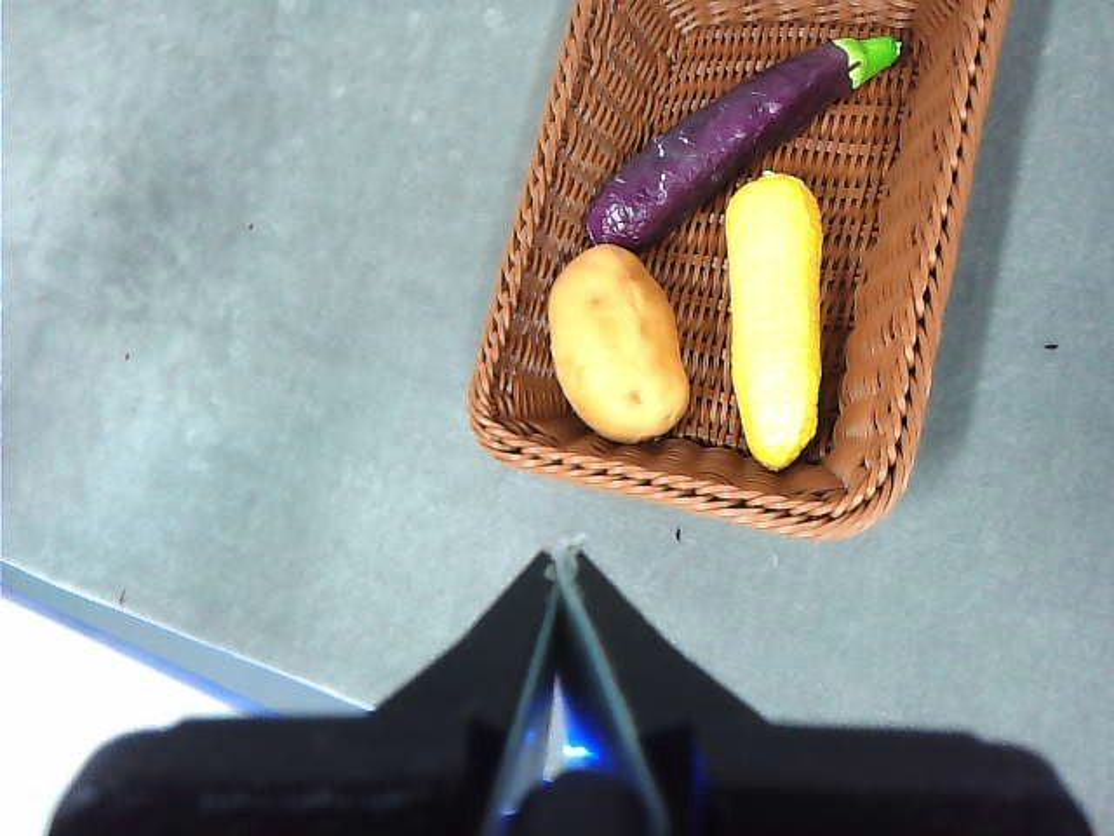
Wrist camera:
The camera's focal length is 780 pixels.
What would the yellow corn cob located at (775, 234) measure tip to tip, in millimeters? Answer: approximately 130 mm
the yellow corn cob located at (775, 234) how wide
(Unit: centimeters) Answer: approximately 3.7 cm
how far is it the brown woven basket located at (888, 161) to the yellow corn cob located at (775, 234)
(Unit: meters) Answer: approximately 0.083 m
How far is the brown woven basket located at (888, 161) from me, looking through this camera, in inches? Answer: approximately 14.8 in
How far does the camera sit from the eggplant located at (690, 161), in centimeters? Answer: approximately 36.1 cm
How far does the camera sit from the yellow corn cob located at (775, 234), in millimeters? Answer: approximately 340 mm
